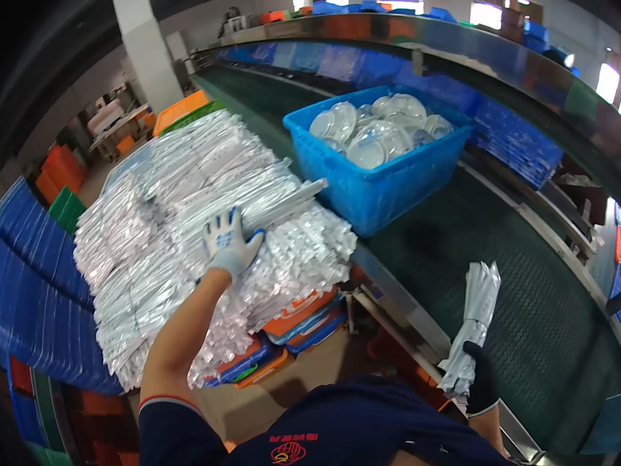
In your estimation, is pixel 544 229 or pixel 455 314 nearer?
pixel 455 314

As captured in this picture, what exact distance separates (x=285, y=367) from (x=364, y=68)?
6.103ft

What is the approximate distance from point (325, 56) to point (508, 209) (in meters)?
1.44

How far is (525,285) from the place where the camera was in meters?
0.50

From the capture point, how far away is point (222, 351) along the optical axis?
1.680 ft

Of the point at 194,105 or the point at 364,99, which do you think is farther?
the point at 194,105

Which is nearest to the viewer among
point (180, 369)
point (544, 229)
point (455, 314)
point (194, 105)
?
point (180, 369)

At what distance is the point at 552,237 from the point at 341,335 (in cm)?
122.2

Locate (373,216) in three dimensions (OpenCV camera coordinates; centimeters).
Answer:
(16.9, -4.5, 62.8)

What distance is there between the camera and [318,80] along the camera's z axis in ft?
6.12

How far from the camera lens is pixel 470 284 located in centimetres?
46.6

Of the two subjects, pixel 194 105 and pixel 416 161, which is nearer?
pixel 416 161

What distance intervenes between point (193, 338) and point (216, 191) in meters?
0.42

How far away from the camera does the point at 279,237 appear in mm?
524

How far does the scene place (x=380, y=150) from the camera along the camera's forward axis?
53.2cm

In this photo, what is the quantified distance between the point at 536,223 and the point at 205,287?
1071 mm

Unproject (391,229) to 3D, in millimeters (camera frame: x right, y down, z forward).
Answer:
(262, -13, 746)

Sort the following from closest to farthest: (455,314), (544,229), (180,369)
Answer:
(180,369), (455,314), (544,229)

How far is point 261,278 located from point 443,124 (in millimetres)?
707

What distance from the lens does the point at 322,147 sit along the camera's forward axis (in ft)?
1.80

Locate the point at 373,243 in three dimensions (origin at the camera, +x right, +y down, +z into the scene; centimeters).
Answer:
(19.3, 3.2, 71.9)

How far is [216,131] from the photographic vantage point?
0.65 metres

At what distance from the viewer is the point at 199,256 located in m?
0.49
